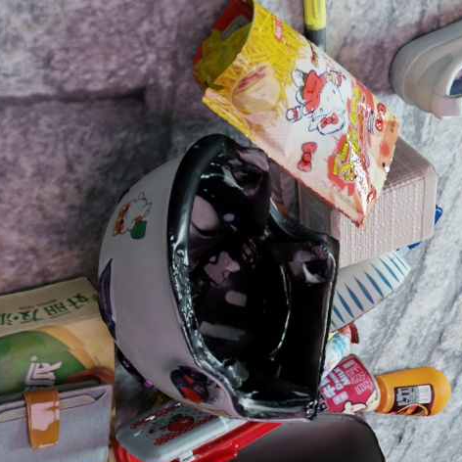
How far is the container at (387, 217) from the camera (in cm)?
88.5
